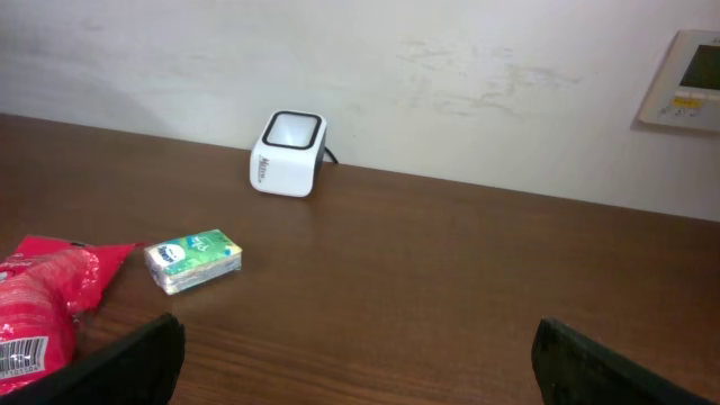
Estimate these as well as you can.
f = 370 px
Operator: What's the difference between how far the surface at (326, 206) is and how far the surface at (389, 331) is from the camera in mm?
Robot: 182 millimetres
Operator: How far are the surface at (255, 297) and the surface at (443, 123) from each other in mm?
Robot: 399 millimetres
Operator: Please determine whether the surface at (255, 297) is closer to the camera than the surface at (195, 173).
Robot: yes
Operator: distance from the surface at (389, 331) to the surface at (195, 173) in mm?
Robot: 389 millimetres
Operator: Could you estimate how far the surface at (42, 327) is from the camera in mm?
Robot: 238 millimetres
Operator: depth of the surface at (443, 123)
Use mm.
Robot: 583 millimetres
